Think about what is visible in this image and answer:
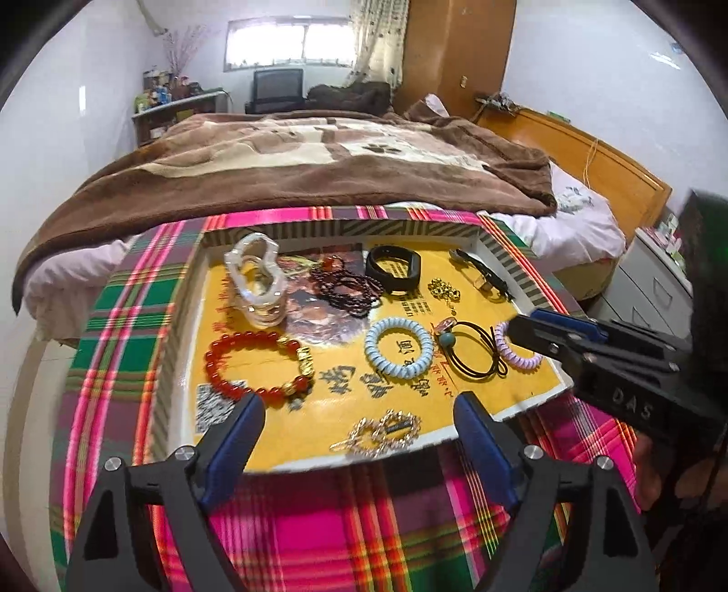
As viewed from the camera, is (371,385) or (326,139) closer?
(371,385)

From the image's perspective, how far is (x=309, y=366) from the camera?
185 mm

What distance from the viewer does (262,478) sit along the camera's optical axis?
140mm

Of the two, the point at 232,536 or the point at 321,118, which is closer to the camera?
the point at 232,536

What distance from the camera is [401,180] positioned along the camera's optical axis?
63.1 centimetres

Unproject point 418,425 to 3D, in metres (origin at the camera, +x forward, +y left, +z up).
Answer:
(0.175, -0.038, -0.071)

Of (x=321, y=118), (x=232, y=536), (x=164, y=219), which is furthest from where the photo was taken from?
(x=321, y=118)

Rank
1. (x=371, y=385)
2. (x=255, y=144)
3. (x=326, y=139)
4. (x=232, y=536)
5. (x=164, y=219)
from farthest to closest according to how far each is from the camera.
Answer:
(x=326, y=139)
(x=255, y=144)
(x=164, y=219)
(x=371, y=385)
(x=232, y=536)

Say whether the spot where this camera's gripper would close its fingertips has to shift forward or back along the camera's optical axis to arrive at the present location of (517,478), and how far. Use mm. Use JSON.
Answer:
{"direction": "back", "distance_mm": 69}

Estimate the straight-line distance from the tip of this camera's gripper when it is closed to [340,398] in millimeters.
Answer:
57

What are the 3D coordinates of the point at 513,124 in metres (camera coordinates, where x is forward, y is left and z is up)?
(1.325, -1.020, 1.300)

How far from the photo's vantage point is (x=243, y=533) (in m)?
0.12

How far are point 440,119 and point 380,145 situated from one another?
880mm

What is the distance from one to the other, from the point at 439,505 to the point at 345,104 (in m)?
2.33

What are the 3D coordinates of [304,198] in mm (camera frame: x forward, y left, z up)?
(466, 103, 217)

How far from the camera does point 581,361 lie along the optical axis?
3.81 inches

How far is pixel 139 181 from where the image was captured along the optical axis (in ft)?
1.40

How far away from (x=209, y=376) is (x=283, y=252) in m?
0.16

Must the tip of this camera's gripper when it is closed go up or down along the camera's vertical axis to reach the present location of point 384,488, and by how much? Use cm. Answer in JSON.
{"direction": "down", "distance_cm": 6.8}

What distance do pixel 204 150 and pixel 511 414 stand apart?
83.3cm

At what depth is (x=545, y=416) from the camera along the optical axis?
7.34 inches

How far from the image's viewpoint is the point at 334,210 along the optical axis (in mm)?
367

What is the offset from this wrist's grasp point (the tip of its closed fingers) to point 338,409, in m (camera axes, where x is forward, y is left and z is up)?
(0.046, 0.015, -0.024)

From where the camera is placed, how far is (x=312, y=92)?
5.427 feet

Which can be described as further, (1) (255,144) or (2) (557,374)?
(1) (255,144)

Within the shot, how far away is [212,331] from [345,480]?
0.15m

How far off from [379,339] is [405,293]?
0.06 metres
